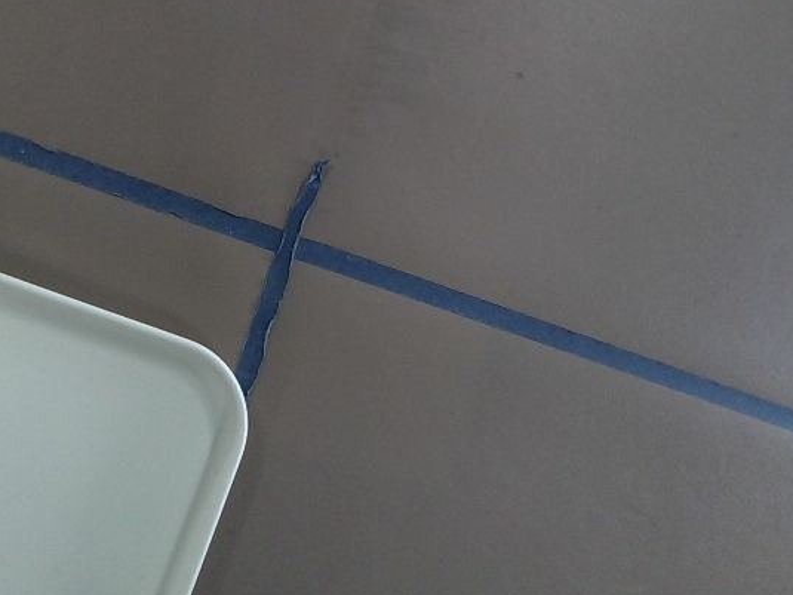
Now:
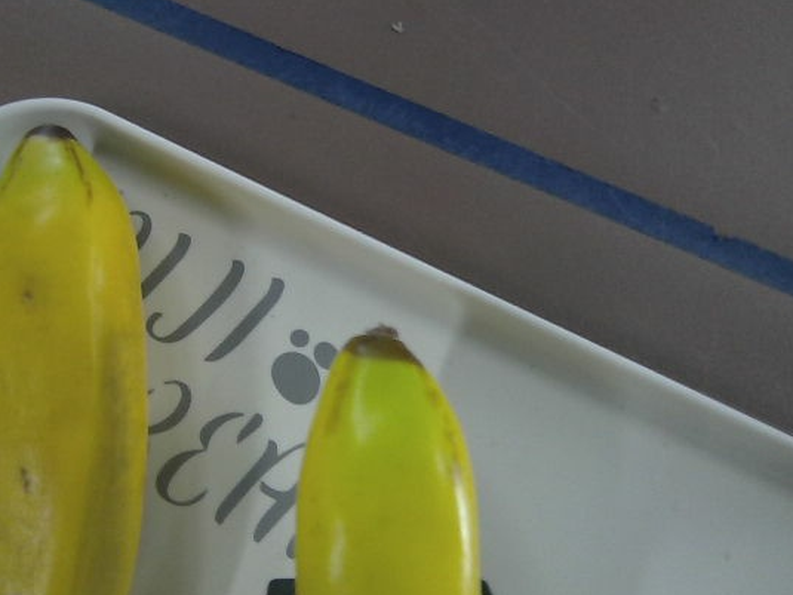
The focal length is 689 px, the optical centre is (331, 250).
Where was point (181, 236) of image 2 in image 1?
out of view
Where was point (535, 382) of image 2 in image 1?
out of view
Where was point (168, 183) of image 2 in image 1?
out of view
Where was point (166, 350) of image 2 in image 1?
out of view
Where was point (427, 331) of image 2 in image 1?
out of view
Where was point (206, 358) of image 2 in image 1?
out of view
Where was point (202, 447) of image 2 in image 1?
out of view
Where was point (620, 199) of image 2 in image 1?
out of view
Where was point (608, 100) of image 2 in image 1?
out of view
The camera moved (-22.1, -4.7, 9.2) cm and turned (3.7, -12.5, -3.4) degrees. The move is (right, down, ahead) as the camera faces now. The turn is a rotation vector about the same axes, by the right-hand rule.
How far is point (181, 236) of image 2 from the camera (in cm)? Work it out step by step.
Same point in image 1: out of view, so can't triangulate
Depth by eye ~ 19.0 cm
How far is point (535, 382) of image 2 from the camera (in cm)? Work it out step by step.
Same point in image 1: out of view, so can't triangulate
Depth by eye ~ 18.8 cm
